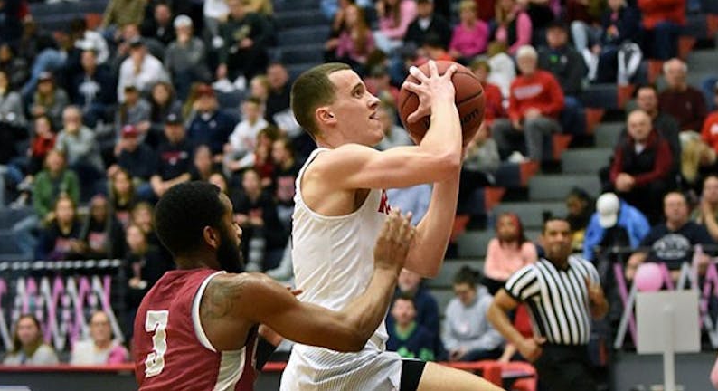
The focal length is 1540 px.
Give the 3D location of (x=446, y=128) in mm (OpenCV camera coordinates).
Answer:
(324, -250, 5707)

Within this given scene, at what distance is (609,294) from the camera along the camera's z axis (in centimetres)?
1289

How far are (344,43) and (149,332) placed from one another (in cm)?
1248

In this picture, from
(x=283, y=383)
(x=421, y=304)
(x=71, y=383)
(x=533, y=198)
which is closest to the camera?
(x=283, y=383)

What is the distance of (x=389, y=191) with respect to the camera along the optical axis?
14203 mm

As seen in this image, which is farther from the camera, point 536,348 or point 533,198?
point 533,198

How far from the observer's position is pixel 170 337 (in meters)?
5.24

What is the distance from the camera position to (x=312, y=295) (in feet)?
19.7

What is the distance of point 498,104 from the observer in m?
15.5

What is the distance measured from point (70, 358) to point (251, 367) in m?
9.67

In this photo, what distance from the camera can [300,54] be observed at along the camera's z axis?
18.7 meters

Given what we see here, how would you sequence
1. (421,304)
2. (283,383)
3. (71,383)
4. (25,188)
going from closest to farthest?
(283,383) < (71,383) < (421,304) < (25,188)

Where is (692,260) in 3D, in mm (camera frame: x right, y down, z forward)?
(2710, 526, 12508)

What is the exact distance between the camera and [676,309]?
1028 centimetres

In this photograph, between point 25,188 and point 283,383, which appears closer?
point 283,383

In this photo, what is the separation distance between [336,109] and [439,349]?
7.06 metres

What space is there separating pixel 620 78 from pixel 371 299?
36.3 feet

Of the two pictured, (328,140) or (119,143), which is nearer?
(328,140)

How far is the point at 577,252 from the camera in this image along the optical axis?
1370cm

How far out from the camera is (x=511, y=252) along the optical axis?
13.2 metres

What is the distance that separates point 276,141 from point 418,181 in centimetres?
987

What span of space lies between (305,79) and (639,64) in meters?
10.0

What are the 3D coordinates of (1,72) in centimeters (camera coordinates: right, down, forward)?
(-462, -158, 1989)
